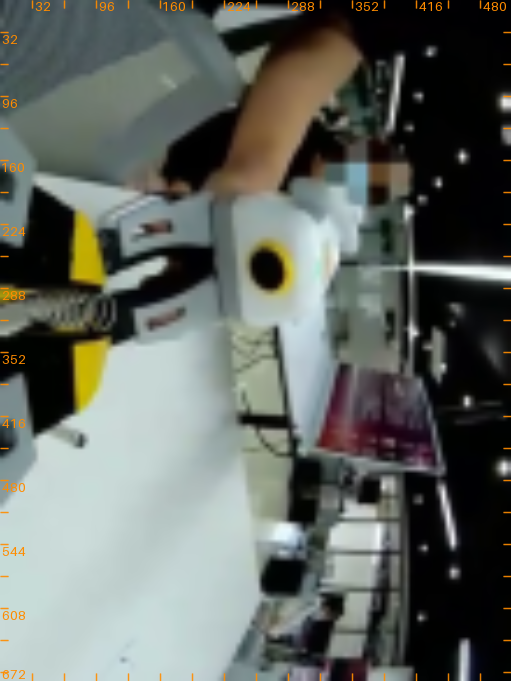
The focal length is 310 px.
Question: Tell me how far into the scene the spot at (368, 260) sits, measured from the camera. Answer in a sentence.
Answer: The depth is 5.30 meters.

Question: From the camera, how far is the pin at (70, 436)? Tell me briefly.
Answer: About 0.19 meters.

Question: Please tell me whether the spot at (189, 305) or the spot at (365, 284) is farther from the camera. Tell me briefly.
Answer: The spot at (365, 284), by depth.

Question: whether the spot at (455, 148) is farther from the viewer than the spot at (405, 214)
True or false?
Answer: false

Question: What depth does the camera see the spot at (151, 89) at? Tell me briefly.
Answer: Roughly 0.19 meters from the viewpoint.

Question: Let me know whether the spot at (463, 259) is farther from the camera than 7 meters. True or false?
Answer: false

